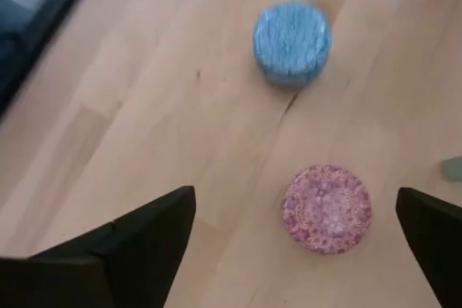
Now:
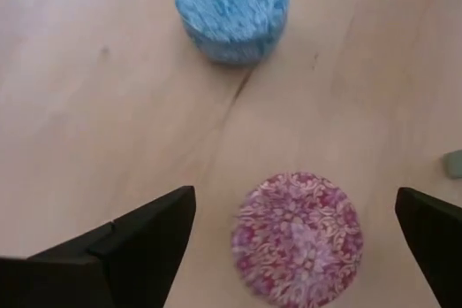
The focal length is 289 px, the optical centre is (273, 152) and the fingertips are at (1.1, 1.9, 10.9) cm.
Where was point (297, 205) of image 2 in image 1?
[327, 186]
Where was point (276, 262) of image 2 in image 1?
[311, 221]
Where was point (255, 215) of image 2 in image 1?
[299, 190]
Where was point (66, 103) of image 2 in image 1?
[171, 109]
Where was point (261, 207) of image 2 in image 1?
[304, 185]
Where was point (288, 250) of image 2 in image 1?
[320, 214]
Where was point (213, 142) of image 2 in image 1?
[270, 141]
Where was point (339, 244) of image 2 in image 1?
[354, 214]
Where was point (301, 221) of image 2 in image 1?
[329, 197]
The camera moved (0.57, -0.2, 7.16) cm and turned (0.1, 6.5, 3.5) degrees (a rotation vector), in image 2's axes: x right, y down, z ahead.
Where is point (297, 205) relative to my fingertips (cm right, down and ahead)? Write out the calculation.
Match in image 1: (327, 186)
Lens distortion: small
With the camera's turn undone = (327, 186) rotated by (-0.1, -6.5, -3.5) degrees = (296, 184)
Parallax in y = 184 - 205 = -21 px
Pixels from centre = 184 - 152 = 32 px
Depth = (focal length * move down - pixels from centre * move ahead) / parallax = (289 * (-0.2) - 32 * 7.16) / (-21) = (-57.8 - 229.12) / (-21) = -286.92 / (-21) = 13.7 cm
Right of the camera = (x - centre x) * depth / focal length = (297 - 273) * 13.7 / 289 = 1.1 cm
Down from the camera = (y - centre y) * depth / focal length = (205 - 152) * 13.7 / 289 = 2.5 cm
Offset = (right, down, depth) - fingertips = (1.1, 2.5, 13.7) - (1.1, 1.9, 10.9) = (0.0, 0.6, 2.8) cm
Between the fingers? no
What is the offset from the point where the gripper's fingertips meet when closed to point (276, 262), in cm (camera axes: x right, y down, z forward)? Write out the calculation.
Match in image 1: (311, 221)
Lens distortion: small
With the camera's turn undone = (311, 221) rotated by (-0.1, -6.5, -3.5) degrees = (282, 219)
Parallax in y = 219 - 262 = -43 px
Pixels from centre = 219 - 152 = 67 px
Depth = (focal length * move down - pixels from centre * move ahead) / parallax = (289 * (-0.2) - 67 * 7.16) / (-43) = (-57.8 - 479.72) / (-43) = -537.52 / (-43) = 12.5 cm
Right of the camera = (x - centre x) * depth / focal length = (276 - 273) * 12.5 / 289 = 0.1 cm
Down from the camera = (y - centre y) * depth / focal length = (262 - 152) * 12.5 / 289 = 4.8 cm
Offset = (right, down, depth) - fingertips = (0.1, 4.8, 12.5) - (1.1, 1.9, 10.9) = (-1.0, 2.9, 1.6) cm
Between the fingers? no
